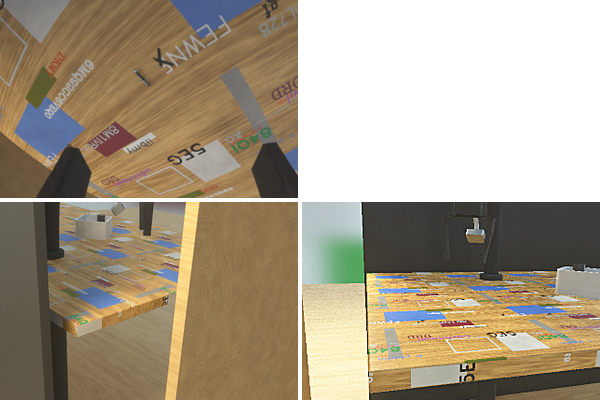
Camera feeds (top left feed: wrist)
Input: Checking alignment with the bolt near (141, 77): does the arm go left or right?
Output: Easy: left.
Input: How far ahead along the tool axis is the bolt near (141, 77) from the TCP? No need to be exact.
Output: Still 0.09 metres.
